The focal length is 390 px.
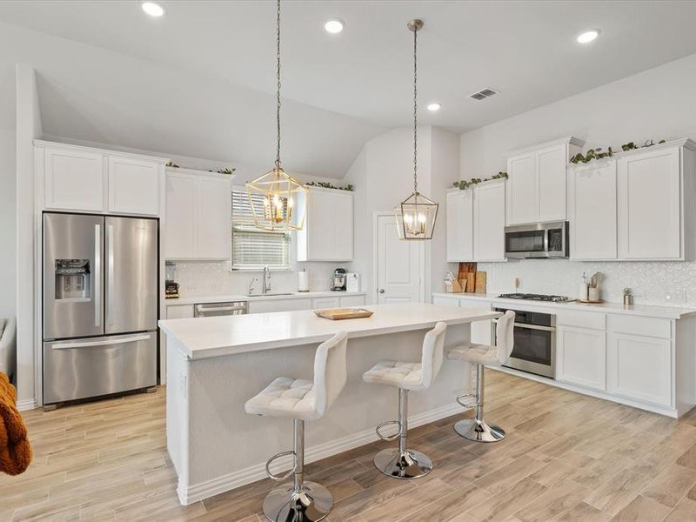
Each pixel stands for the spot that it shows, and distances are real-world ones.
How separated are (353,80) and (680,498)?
4.49 meters

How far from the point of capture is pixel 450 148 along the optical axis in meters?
5.99

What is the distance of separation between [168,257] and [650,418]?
17.4ft

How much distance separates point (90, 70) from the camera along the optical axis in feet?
13.2

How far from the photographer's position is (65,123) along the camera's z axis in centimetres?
446

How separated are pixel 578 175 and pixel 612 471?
308 centimetres

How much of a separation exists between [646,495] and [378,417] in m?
1.75

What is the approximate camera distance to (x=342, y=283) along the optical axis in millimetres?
6442

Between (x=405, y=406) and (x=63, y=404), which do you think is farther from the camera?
(x=63, y=404)

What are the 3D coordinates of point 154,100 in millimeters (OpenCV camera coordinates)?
(-2219, -1840, 4501)

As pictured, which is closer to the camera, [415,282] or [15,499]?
[15,499]

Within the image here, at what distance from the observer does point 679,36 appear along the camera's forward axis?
138 inches

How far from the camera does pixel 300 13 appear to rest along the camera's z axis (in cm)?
321

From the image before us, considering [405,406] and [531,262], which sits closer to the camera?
[405,406]

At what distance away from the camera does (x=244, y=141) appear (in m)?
5.42

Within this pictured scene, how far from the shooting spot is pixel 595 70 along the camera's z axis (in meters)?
4.13

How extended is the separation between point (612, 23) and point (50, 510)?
536 centimetres

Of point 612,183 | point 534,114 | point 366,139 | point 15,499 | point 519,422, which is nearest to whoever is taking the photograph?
point 15,499

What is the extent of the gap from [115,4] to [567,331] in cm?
523

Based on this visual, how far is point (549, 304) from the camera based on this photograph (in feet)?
14.3

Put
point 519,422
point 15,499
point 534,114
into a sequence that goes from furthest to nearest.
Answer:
point 534,114 → point 519,422 → point 15,499

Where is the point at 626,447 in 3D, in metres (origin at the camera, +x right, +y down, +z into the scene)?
(2.12, 1.42, 2.94)

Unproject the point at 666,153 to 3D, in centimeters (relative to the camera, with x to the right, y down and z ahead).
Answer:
(302, -102, 368)
